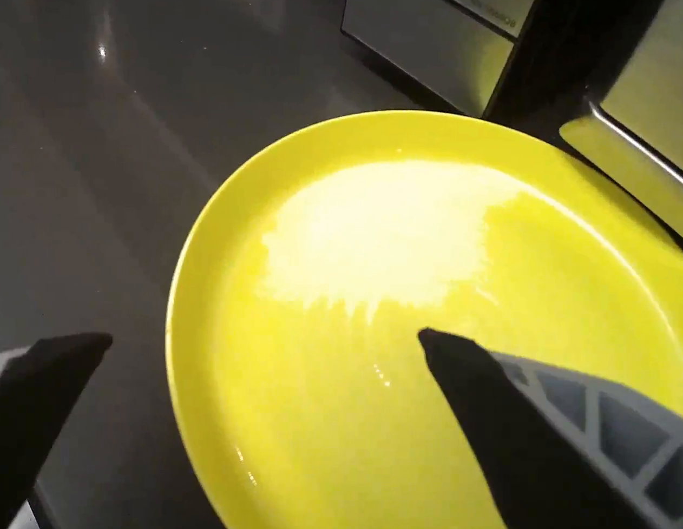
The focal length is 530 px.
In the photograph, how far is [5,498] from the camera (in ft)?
0.252

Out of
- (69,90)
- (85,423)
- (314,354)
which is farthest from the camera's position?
(69,90)

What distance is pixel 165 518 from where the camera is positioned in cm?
13.7

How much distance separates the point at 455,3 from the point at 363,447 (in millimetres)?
163

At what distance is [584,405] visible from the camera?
0.083 metres

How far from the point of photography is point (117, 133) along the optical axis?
0.683 feet

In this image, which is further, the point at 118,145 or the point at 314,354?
the point at 118,145

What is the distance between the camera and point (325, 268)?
0.186 metres

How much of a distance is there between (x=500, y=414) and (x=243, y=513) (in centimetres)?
7.4

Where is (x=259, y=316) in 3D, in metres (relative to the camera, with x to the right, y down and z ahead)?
(-0.026, 0.017, 0.171)

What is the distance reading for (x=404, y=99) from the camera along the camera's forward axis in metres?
0.250

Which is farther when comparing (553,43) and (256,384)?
(553,43)

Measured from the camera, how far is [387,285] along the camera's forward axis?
0.187 meters

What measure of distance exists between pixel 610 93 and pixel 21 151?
8.73 inches

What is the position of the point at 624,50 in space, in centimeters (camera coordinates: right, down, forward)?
(9.3, -6.8, 16.5)

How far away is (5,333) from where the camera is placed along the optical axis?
0.153m

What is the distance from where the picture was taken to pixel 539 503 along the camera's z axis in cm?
8.2

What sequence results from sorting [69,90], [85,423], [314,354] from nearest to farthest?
[85,423], [314,354], [69,90]

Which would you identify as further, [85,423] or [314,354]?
[314,354]

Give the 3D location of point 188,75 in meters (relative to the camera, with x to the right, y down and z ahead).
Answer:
(-0.072, -0.090, 0.236)

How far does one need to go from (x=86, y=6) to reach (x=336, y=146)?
0.174m

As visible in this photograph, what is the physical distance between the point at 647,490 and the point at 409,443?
0.096 m

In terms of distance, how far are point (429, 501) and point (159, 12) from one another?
0.858 ft
